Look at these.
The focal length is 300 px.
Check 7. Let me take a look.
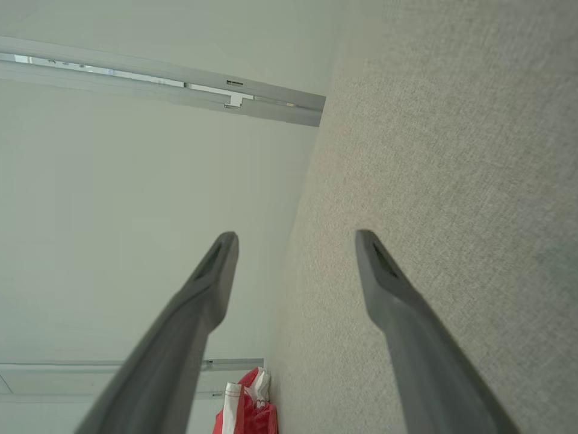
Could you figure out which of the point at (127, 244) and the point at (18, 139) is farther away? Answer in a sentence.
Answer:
Of the point at (127, 244) and the point at (18, 139), the one with the larger depth is the point at (127, 244).
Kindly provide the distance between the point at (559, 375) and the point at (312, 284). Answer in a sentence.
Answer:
The Euclidean distance from the point at (559, 375) to the point at (312, 284) measures 10.3 inches.
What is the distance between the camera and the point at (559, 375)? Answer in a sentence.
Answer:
The estimated depth of the point at (559, 375) from the camera is 4.5 inches.
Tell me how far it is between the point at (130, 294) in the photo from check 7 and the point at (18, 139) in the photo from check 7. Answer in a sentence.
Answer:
Between the point at (130, 294) in the photo from check 7 and the point at (18, 139) in the photo from check 7, the distance is 19.9 inches.
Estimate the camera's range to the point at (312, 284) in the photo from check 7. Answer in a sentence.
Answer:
The point at (312, 284) in the photo from check 7 lies at roughly 14.3 inches from the camera.
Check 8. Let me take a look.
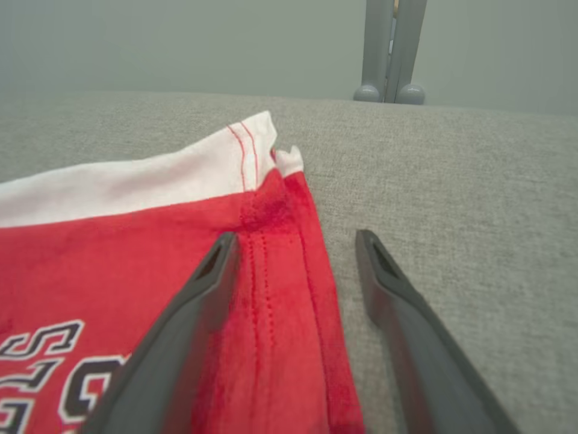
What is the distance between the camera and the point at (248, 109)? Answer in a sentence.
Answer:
Along the camera's viewing axis, the point at (248, 109) is 8.1 inches out.
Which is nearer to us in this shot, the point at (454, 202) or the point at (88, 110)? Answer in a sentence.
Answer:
Checking the point at (454, 202) against the point at (88, 110), the one with less depth is the point at (454, 202).
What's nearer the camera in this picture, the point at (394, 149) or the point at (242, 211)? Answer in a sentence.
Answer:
Of the point at (394, 149) and the point at (242, 211), nearest the camera position is the point at (242, 211).
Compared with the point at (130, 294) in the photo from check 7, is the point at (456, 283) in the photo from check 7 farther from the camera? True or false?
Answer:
False
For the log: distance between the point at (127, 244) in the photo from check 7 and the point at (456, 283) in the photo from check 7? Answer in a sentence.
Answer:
The estimated distance from the point at (456, 283) in the photo from check 7 to the point at (127, 244) in the photo from check 7 is 33.4 inches.
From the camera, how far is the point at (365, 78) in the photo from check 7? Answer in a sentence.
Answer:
In camera coordinates, the point at (365, 78) in the photo from check 7 has a depth of 10.9 inches.
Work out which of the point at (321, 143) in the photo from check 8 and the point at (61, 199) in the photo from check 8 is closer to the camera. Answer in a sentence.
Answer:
Of the two, the point at (321, 143) in the photo from check 8 and the point at (61, 199) in the photo from check 8, the one nearest the camera is the point at (61, 199) in the photo from check 8.
